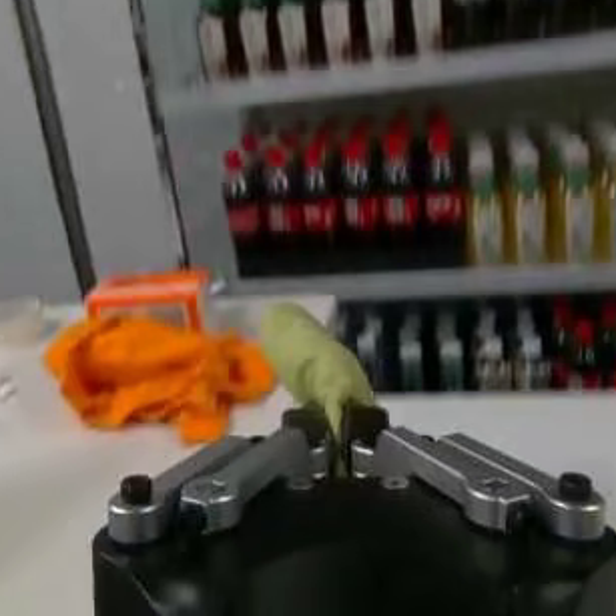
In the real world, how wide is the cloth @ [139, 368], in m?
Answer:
My estimate is 0.109 m.
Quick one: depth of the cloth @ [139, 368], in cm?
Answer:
Depth: 72.9 cm.
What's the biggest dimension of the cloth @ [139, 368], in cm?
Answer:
Best guess, 25.0 cm.
